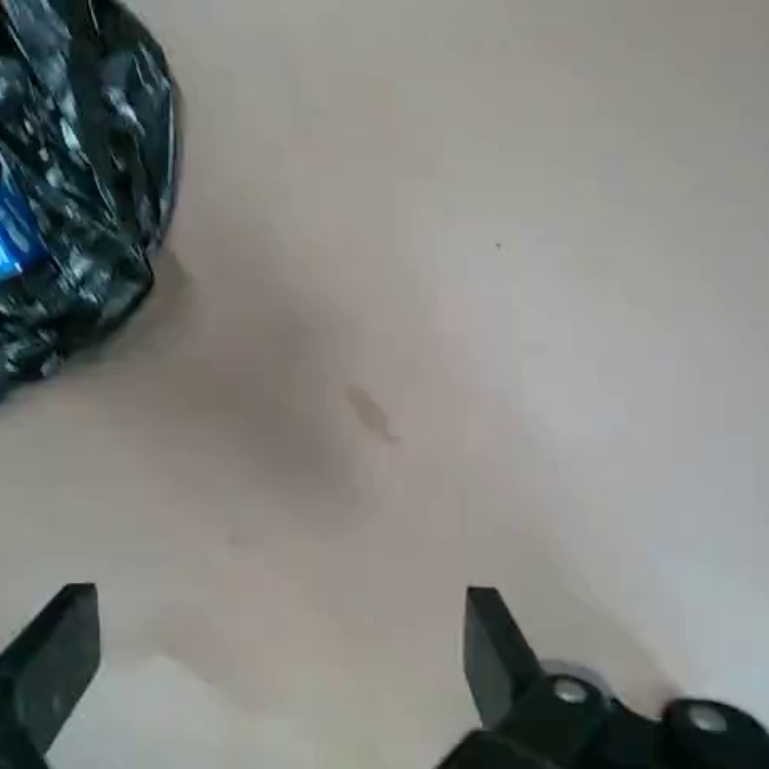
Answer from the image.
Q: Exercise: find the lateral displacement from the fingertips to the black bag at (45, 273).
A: left: 8.8 inches
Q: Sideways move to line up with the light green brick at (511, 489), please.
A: I can't tell, because I don't see any light green brick.
